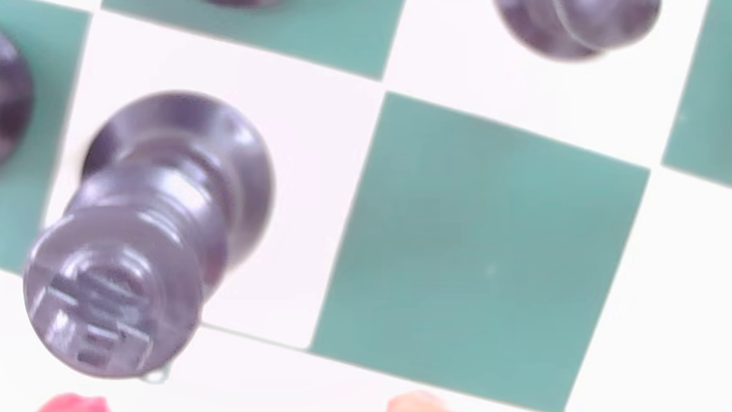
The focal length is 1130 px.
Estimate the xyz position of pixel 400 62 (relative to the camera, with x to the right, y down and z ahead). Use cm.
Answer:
(0.4, -1.8, 13.9)

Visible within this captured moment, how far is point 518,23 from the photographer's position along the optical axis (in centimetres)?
13.6

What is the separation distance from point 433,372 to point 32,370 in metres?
0.055

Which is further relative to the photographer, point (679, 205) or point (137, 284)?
point (679, 205)

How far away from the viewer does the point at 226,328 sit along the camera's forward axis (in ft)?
0.482

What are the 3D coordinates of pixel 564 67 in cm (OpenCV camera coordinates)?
(2.5, -1.7, 13.9)

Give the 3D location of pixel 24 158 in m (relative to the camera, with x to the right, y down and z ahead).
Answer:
(-0.044, -0.006, 0.141)

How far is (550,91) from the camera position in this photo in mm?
140

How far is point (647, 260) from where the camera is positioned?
14.6cm

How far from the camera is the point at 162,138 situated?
126 millimetres

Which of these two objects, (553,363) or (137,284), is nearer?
(137,284)

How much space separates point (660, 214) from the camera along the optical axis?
144mm

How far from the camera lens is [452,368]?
0.488ft

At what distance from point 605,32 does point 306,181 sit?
0.048 meters

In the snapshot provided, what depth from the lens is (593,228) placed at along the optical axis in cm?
14.4

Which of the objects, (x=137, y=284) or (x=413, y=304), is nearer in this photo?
(x=137, y=284)

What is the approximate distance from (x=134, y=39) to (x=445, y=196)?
0.044 m

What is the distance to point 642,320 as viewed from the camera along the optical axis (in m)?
0.148
